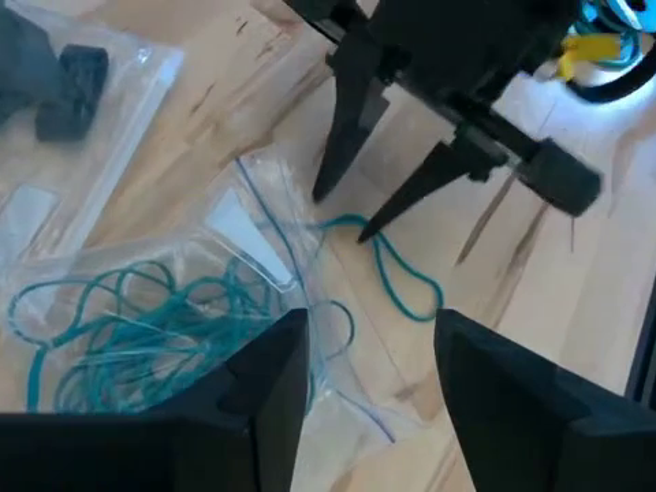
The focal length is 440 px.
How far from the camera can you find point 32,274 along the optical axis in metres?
0.20

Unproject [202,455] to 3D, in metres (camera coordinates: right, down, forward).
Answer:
(-0.014, 0.024, 0.050)

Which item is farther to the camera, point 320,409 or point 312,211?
point 312,211

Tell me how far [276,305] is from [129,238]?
8.4 centimetres

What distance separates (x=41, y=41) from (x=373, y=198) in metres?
0.20

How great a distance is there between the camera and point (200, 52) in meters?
0.28

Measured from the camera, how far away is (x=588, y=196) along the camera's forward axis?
190 mm

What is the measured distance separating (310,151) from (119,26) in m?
0.14

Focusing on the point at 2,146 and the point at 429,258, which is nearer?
the point at 2,146

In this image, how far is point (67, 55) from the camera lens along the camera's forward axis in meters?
0.23

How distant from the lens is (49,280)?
0.20 meters

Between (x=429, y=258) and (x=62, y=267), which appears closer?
(x=62, y=267)

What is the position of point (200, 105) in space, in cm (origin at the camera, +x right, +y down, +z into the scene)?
(-7.7, -8.4, 26.3)

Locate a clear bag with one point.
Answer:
(151, 295)

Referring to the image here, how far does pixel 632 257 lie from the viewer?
1.089ft

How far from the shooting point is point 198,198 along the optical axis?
0.24 metres

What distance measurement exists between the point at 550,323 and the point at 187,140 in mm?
254

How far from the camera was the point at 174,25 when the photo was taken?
27.6 centimetres
